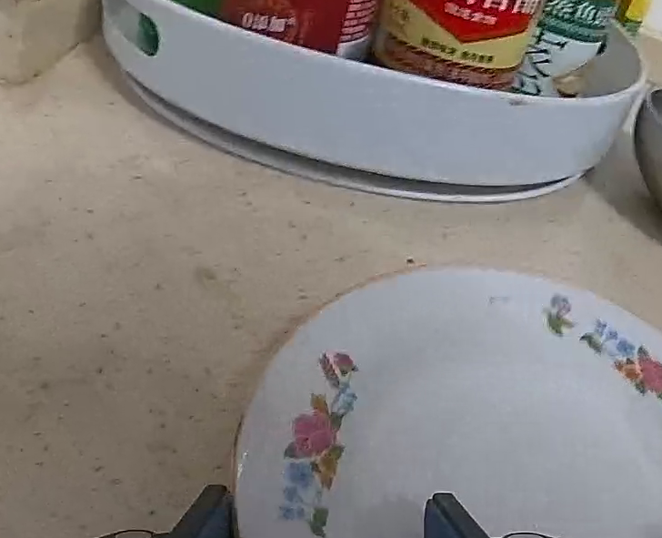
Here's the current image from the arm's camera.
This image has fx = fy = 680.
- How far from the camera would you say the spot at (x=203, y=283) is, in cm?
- Roughly 23cm.
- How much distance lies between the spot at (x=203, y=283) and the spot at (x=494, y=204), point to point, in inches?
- Roughly 6in.
